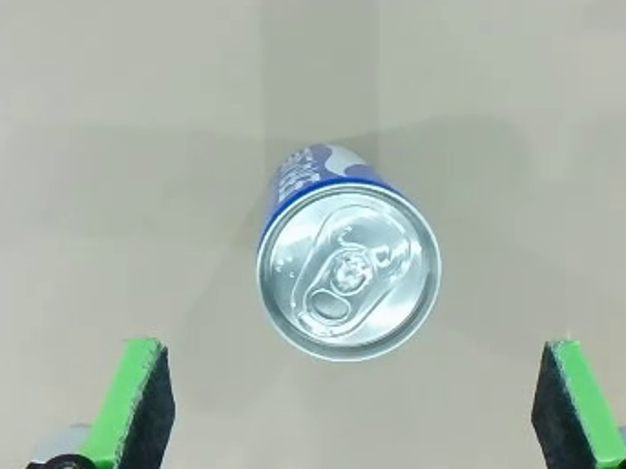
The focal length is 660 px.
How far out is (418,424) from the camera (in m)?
0.337

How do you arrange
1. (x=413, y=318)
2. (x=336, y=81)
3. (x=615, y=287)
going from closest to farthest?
1. (x=413, y=318)
2. (x=336, y=81)
3. (x=615, y=287)

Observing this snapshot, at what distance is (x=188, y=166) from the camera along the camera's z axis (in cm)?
30.5

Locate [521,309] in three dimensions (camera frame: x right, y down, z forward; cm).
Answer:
(10.6, 3.9, 32.5)

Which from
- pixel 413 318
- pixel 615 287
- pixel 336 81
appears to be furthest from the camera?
pixel 615 287

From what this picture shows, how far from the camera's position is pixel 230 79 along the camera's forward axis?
0.972ft

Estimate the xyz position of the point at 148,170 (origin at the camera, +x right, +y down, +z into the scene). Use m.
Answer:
(-0.078, -0.029, 0.304)

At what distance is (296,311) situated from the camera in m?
0.188

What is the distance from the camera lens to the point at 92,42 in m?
0.291

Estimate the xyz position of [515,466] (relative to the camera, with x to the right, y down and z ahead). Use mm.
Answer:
(112, 133, 346)

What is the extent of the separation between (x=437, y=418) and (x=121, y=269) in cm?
18.0

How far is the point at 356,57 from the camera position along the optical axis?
0.970 feet

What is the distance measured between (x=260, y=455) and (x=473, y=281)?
145mm

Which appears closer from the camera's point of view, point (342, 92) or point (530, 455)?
point (342, 92)

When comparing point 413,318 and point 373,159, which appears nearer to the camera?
point 413,318

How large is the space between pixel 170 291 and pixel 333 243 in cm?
15.6

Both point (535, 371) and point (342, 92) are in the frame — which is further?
point (535, 371)

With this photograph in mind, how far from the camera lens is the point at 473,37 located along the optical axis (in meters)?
0.295

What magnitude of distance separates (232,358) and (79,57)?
0.165 m

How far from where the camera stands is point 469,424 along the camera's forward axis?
33.8 cm

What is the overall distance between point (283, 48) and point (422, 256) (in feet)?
0.495

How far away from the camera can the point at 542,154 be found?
0.308 metres

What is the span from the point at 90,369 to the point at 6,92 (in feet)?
0.478
